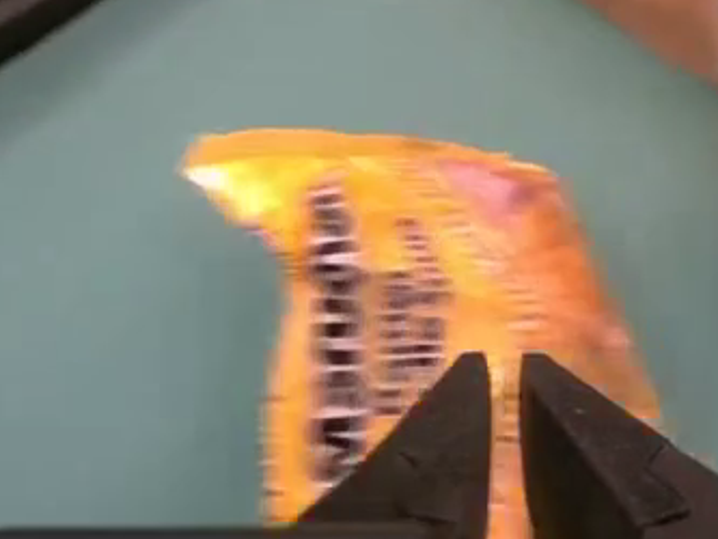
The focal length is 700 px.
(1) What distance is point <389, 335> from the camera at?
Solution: 153 millimetres
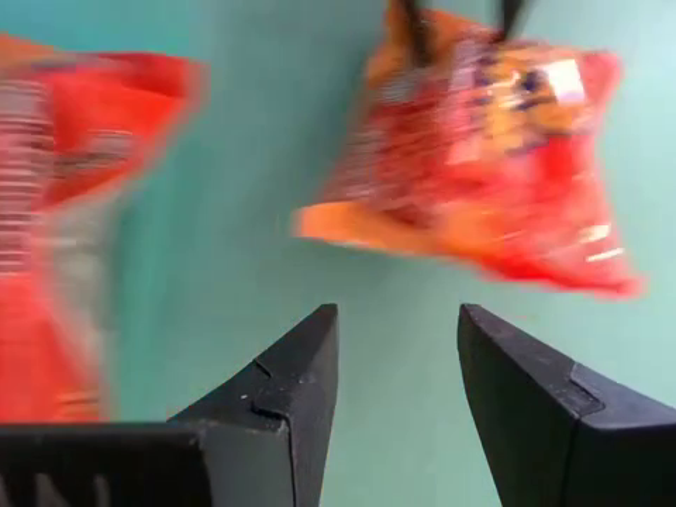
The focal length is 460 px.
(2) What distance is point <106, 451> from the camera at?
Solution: 35 millimetres
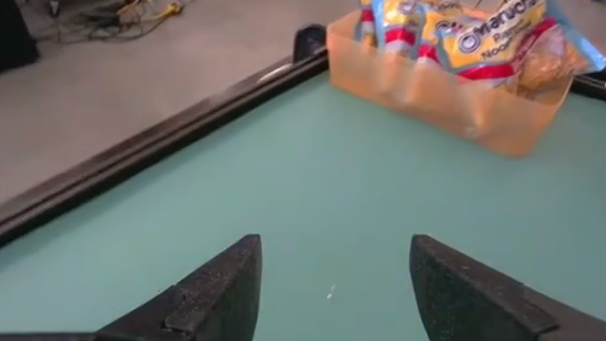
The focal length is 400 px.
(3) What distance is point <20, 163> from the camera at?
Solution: 1675 millimetres
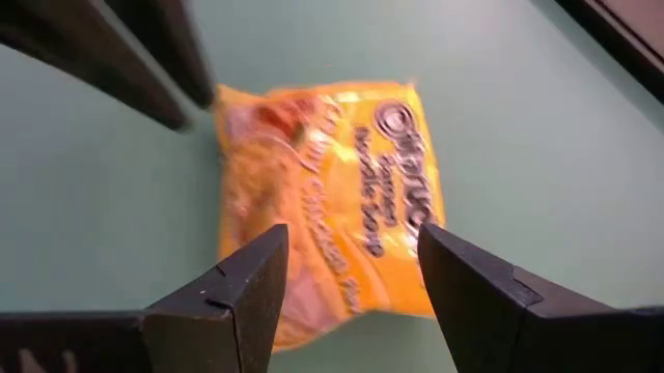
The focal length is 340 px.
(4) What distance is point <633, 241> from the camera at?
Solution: 212 millimetres
